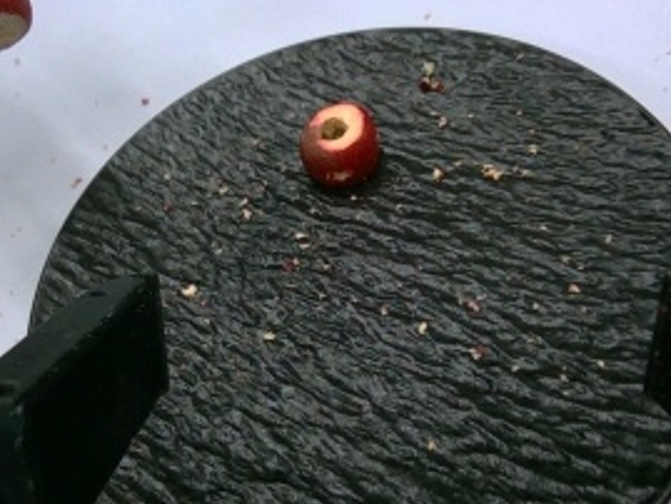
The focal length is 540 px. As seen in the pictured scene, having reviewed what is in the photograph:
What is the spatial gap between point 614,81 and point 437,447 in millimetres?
165

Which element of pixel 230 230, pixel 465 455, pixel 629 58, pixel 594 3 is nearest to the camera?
pixel 465 455

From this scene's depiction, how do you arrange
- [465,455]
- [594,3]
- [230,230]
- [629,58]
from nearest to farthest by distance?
[465,455] → [230,230] → [629,58] → [594,3]

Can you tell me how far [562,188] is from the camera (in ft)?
0.563

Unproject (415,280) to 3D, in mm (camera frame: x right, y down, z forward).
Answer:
(25, 9, 170)

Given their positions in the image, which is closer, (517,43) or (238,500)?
(238,500)

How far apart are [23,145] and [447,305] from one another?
0.226m

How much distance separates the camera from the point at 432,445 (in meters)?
0.138

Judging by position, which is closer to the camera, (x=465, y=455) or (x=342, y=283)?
(x=465, y=455)

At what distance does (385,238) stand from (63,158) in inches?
6.58

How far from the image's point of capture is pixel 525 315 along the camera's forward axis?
153 mm

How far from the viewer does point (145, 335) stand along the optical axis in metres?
0.086

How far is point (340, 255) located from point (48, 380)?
123mm

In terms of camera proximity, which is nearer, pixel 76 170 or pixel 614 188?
pixel 614 188

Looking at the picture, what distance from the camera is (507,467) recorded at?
12.8 cm

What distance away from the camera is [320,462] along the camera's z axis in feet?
0.464

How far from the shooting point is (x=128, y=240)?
0.641 feet

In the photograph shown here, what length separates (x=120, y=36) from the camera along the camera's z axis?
1.020 feet

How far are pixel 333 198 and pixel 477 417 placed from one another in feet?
0.301

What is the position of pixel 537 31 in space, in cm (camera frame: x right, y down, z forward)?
(9.1, -9.9, 23.8)

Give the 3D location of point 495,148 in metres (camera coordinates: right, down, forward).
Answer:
(0.056, -0.037, 0.188)

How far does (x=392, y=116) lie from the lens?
0.686ft

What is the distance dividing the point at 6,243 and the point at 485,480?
211 mm
